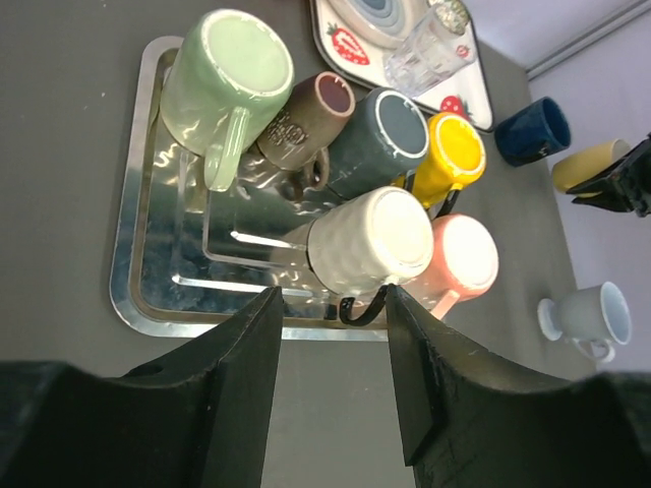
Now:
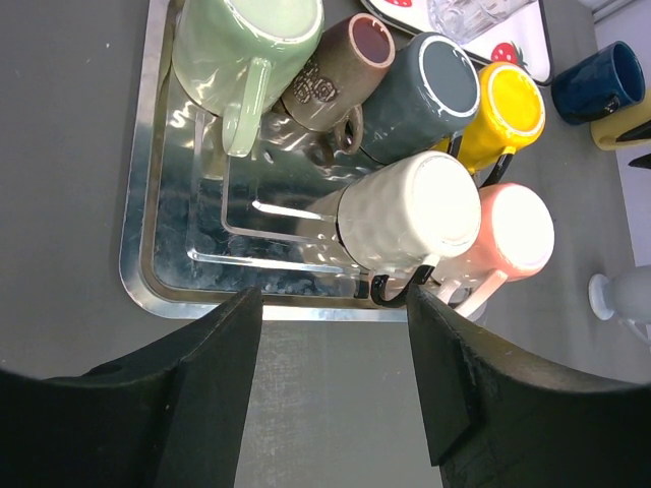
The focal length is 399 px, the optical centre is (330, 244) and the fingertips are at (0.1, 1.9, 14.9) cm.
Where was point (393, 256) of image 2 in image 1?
[358, 279]
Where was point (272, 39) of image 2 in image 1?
[250, 92]
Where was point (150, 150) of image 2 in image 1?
[139, 185]
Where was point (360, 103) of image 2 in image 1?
[326, 146]
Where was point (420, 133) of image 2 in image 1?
[379, 172]
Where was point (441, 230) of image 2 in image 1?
[399, 254]
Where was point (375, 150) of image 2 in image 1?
[340, 187]
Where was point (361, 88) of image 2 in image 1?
[326, 134]
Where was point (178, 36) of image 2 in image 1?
[166, 87]
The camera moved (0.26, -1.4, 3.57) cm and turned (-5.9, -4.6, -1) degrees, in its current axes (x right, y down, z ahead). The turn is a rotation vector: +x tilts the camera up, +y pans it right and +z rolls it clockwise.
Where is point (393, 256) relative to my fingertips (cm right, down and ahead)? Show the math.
Same point in image 1: (358, 279)
Lens distortion: small
Corrected for the turn = (358, 279) rotated by (5.9, 4.6, 1) degrees = (390, 239)
Shift in y = 239 - 256 = -17 px
Pixels from centre = 239 - 244 = -5 px
Depth = (focal length · move down - pixels from centre · move ahead) / shift = (399 · (-1.4) - (-5) · 3.57) / (-17) = (-558.6 - (-17.85)) / (-17) = -540.75 / (-17) = 31.8 cm
Right of the camera = (x - centre x) · depth / focal length = (393 - 330) · 31.8 / 399 = 5.0 cm
Down from the camera = (y - centre y) · depth / focal length = (256 - 244) · 31.8 / 399 = 1.0 cm
Offset = (right, down, depth) - fingertips = (5.0, 1.0, 31.8) - (0.1, 1.9, 14.9) = (4.9, -0.9, 16.9) cm
If I closed now, would that point be between the fingertips? no
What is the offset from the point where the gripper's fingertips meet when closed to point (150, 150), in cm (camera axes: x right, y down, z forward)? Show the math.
Same point in image 1: (139, 185)
Lens distortion: small
Corrected for the turn = (139, 185) rotated by (5.9, 4.6, 1) degrees = (175, 142)
Shift in x = 175 - 150 = 25 px
Pixels from centre = 175 - 330 = -155 px
Depth = (focal length · move right - pixels from centre · move ahead) / shift = (399 · 0.26 - (-155) · 3.57) / 25 = (103.74 - (-553.35)) / 25 = 657.09 / 25 = 26.3 cm
Right of the camera = (x - centre x) · depth / focal length = (150 - 330) · 26.3 / 399 = -11.9 cm
Down from the camera = (y - centre y) · depth / focal length = (150 - 244) · 26.3 / 399 = -6.2 cm
Offset = (right, down, depth) - fingertips = (-11.9, -6.2, 26.3) - (0.1, 1.9, 14.9) = (-12.0, -8.1, 11.4) cm
If I closed now, would that point be between the fingertips? no
